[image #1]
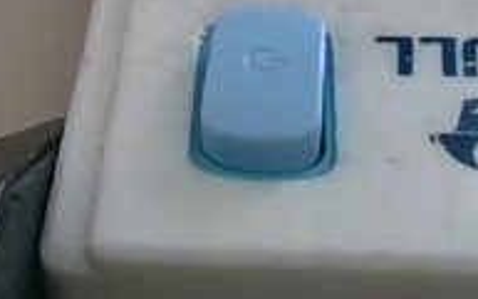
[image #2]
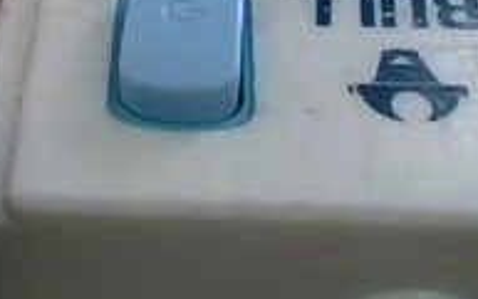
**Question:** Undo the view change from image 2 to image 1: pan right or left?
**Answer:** Right

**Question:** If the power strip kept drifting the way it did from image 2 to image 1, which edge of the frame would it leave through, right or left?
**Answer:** Right

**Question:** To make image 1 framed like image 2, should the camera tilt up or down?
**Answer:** Down

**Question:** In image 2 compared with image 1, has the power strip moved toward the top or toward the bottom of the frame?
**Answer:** Toward the top

